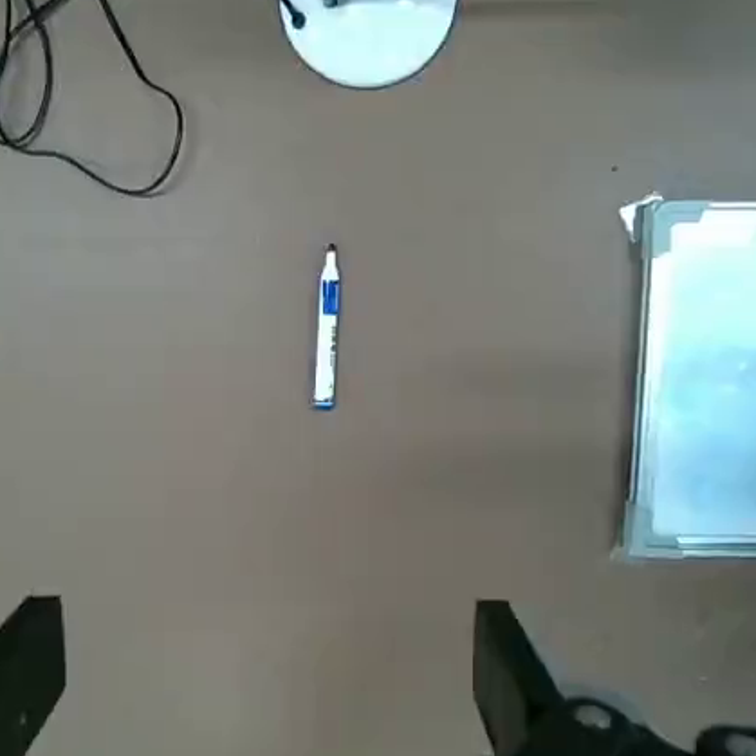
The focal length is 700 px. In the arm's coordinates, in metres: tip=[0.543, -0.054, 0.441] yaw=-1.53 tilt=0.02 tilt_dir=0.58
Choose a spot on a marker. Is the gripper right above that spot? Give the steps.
Marker: at (323, 331)
Going straight down, the gripper lands at: (314, 388)
Offset right in the picture: about 0.008 m
Offset up in the picture: about 0.048 m
Picture right, in the arm's axes = (cos(yaw), sin(yaw)) = (cos(-1.53), sin(-1.53)) = (0.041, -0.999)
Picture up, in the arm's axes = (-sin(yaw), cos(yaw)) = (0.999, 0.041)
Move = offset right * picture right + offset up * picture up = 0.008 * (0.041, -0.999) + 0.048 * (0.999, 0.041) = (0.048, -0.006) m
New position = tip + move = (0.543, -0.054) + (0.048, -0.006) = (0.591, -0.060) m
Length of the move = sqrt(0.048^2 + (-0.006)^2) = 0.048 m
Lined up (within 0.02 m)? 0.048 >= 0.02, so no
